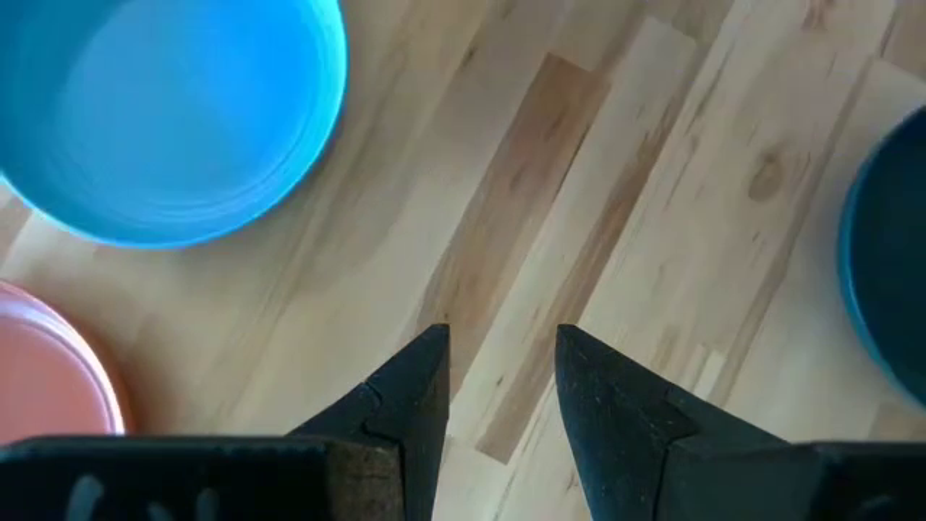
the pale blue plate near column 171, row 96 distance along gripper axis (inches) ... 7.5
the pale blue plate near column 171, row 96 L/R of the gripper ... left
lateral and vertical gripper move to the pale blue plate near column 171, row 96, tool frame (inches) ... left: 7.2, up: 2.2
